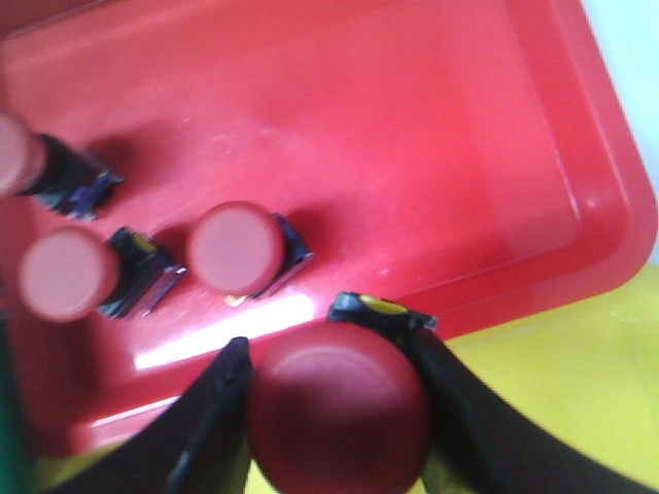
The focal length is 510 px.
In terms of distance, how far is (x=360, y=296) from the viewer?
11.1 centimetres

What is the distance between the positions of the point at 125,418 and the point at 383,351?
19.5 cm

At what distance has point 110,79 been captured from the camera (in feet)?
0.958

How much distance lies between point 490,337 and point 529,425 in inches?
7.53

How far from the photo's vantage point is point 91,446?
0.242 metres

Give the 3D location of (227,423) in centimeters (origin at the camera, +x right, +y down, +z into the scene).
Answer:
(-1.7, 3.1, 8.5)

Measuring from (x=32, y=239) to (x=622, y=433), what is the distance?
324 mm

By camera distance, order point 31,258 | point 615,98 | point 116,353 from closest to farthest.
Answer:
point 31,258 → point 615,98 → point 116,353

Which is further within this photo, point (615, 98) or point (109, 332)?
point (109, 332)

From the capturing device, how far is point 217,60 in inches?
11.29

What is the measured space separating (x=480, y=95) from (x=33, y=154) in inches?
8.52

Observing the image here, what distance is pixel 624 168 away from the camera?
0.230 metres

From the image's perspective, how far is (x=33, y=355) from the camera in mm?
250

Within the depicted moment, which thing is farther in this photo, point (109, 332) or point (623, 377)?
point (109, 332)

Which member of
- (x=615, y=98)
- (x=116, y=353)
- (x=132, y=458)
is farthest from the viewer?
(x=116, y=353)

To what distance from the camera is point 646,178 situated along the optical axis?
22.9 centimetres

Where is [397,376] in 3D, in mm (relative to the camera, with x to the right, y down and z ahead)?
(13, 25, 91)

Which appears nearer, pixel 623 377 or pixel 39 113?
pixel 623 377

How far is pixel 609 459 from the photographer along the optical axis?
9.78 inches

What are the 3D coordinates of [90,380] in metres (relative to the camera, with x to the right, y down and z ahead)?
(-0.127, 0.078, 0.274)

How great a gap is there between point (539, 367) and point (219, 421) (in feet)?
0.712

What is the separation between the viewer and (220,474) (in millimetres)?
81

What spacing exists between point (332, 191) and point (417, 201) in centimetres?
4.6
